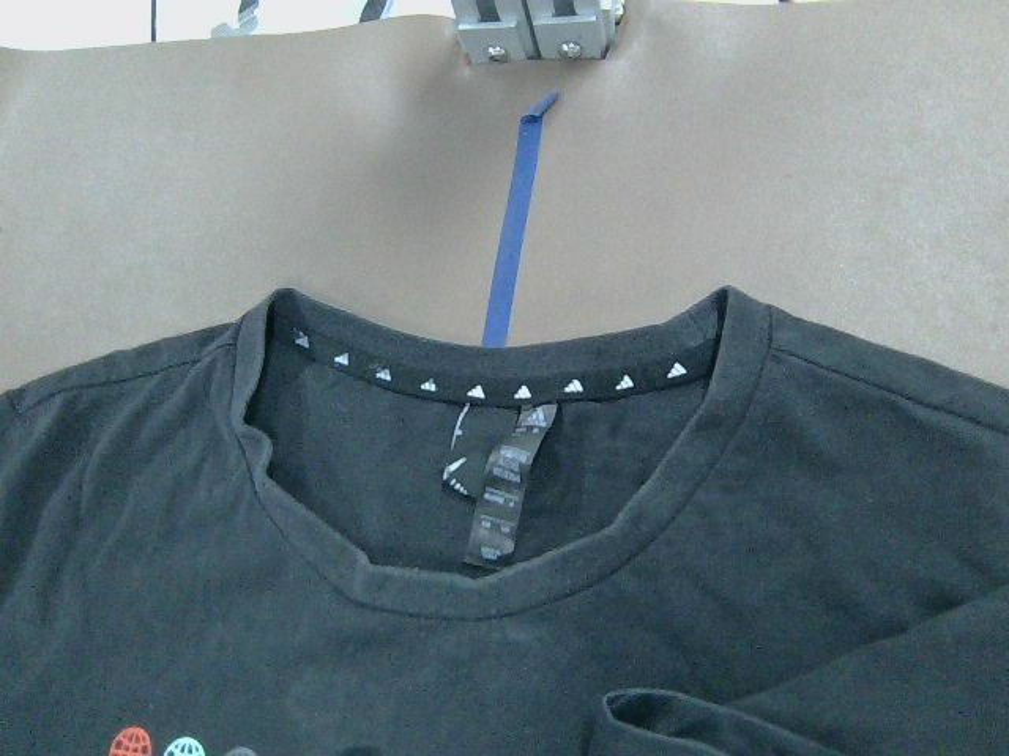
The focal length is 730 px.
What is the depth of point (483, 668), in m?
0.245
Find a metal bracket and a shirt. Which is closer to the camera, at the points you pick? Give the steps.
Metal bracket: at (498, 30), depth ~ 30.9 cm
Shirt: at (713, 534), depth ~ 24.2 cm
Depths: 24.2 < 30.9
Closer to the camera: shirt
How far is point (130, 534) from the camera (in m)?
0.294
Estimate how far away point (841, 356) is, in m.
0.247
